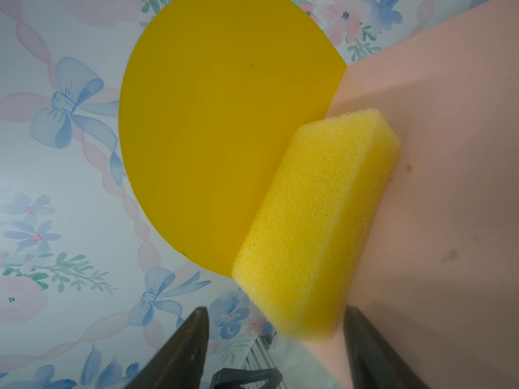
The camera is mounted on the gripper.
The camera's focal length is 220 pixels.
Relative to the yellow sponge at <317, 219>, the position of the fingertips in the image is lower.
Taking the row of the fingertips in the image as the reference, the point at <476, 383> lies below it.
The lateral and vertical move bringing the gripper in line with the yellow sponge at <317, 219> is 0.023 m right and 0.026 m up.
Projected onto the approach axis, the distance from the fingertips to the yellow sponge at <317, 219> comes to 0.034 m.
